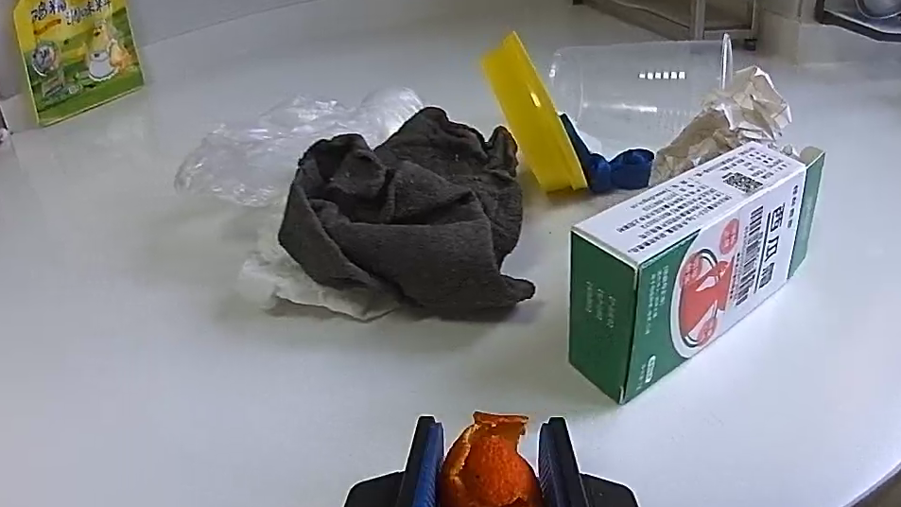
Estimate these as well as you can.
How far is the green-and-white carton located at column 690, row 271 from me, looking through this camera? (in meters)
0.157 m

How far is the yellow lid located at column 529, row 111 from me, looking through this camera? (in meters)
0.221 m

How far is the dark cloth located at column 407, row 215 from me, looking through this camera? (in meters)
0.200 m

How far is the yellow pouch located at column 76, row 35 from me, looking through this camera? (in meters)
0.421 m

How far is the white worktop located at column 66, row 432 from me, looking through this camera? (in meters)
0.163 m

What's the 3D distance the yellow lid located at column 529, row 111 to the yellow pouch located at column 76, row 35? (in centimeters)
50.1 cm

